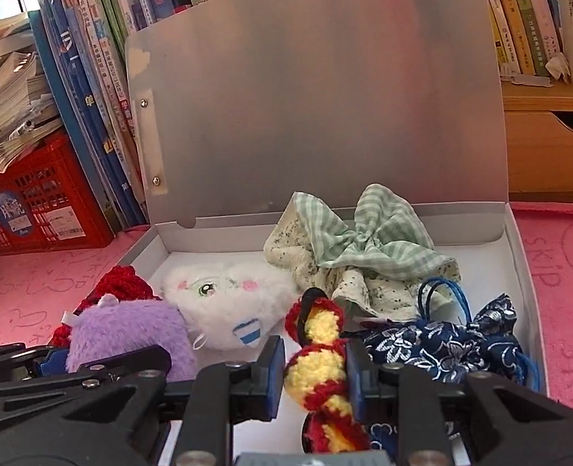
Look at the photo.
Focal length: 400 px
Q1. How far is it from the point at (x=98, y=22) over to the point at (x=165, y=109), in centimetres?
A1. 12.3 cm or so.

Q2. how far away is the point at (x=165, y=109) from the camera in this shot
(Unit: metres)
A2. I'd say 0.339 m.

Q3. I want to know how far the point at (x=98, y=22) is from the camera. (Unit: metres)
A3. The point at (x=98, y=22) sits about 0.319 m away.

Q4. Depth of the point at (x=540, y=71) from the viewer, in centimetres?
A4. Close to 28.0 cm.

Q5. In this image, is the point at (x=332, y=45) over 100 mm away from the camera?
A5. Yep.

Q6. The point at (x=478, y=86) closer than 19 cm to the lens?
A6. Nope.

